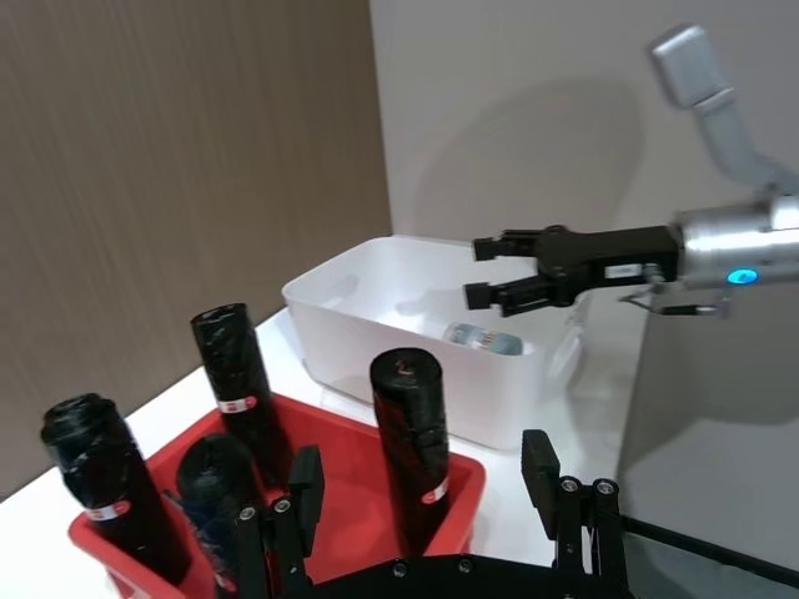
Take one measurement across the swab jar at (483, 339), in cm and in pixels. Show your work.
Actual span ≈ 10.1 cm
Opposite edges: (446, 330), (522, 349)
Span in pixels = √((522 - 446)² + (349 - 330)²) = 78 px
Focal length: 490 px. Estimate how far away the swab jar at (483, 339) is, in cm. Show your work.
Depth = focal length · actual span / span in pixels = 490 · 10.1 / 78 = 63.4 cm
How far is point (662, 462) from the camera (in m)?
0.98
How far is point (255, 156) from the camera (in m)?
0.66
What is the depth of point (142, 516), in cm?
32.4
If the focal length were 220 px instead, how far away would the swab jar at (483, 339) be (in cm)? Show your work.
Depth = focal length · actual span / span in pixels = 220 · 10.1 / 78 = 28.5 cm
